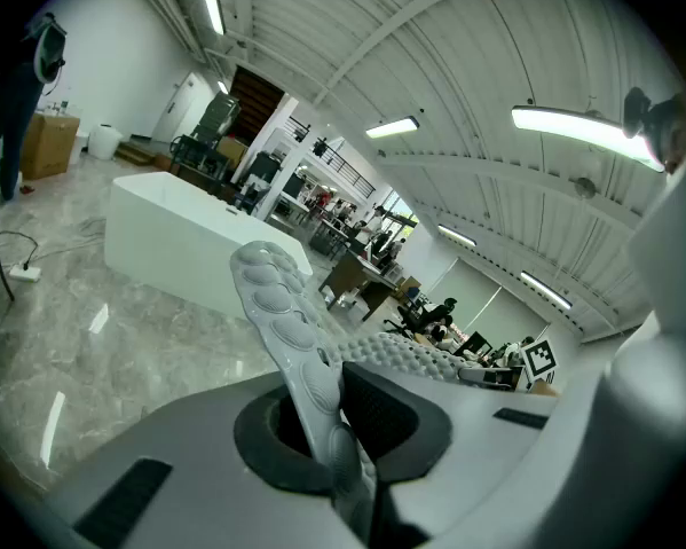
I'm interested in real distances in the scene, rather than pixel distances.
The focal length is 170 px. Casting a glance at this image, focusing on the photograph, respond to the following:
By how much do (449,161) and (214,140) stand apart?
4157mm

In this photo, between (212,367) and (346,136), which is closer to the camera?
(212,367)

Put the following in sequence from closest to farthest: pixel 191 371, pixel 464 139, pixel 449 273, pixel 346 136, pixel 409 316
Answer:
pixel 191 371
pixel 464 139
pixel 409 316
pixel 346 136
pixel 449 273

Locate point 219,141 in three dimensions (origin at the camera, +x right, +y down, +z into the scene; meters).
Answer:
(-2.360, -2.595, 2.400)

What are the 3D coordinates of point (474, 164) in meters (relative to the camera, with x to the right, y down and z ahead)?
(1.775, -1.478, 1.780)

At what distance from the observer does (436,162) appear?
2309 millimetres

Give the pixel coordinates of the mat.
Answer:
(296,339)

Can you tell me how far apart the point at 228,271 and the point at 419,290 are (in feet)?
18.723

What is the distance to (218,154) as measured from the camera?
2.322 metres

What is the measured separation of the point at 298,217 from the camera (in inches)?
157.59

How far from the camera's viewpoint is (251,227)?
1.252 m

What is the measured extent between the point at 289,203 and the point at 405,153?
8.754 ft

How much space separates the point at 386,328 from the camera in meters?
2.984

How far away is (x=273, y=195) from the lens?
10.858ft

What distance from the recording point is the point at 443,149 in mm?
2097

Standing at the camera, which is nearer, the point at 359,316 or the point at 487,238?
the point at 359,316

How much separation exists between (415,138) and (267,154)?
2971 millimetres

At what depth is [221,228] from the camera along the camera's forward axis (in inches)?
35.13
